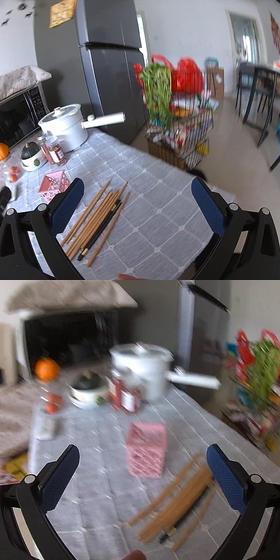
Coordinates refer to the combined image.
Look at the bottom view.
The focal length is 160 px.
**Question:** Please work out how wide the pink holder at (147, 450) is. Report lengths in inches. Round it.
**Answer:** Somewhere near 3 in.

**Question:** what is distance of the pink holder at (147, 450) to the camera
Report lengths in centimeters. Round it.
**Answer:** 28 cm from the camera.

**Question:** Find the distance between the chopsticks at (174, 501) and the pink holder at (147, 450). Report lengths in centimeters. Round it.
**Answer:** Looks like 12 cm.

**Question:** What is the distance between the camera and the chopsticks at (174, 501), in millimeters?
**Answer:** Estimated at 261 mm.

